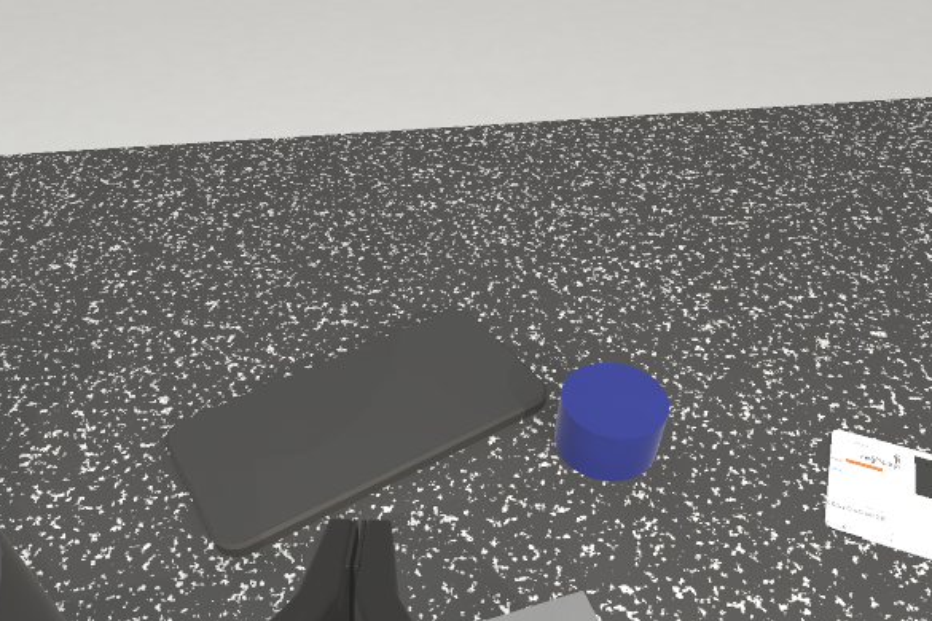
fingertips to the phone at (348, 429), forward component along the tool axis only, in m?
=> 0.179 m
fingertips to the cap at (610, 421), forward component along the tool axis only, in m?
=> 0.158 m
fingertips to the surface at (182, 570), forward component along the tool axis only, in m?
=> 0.129 m
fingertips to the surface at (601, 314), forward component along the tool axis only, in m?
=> 0.255 m
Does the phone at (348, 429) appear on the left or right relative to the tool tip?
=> Left
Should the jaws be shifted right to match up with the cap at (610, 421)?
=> Yes
